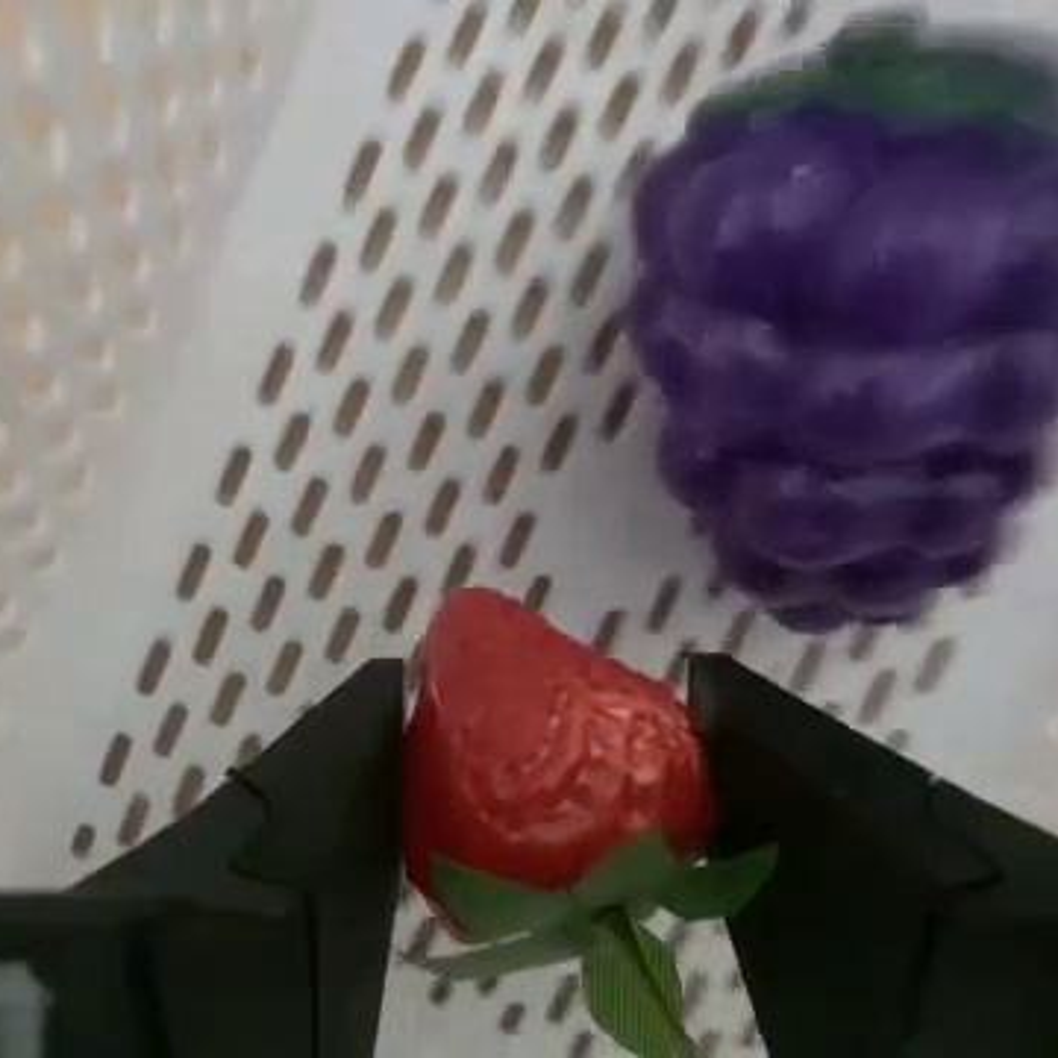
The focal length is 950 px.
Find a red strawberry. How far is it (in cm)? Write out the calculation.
Position in the image: (551, 739)
Edge pixels: (521, 610), (567, 885)
Apparent size = √((567 - 521)² + (885 - 610)²) = 279 px
Real size ≈ 2.8 cm
Depth = focal length × real size / apparent size = 950 × 2.8 / 279 = 9.5 cm
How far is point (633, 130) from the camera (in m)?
0.128
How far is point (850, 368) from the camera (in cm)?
9.1
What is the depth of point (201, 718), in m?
0.133
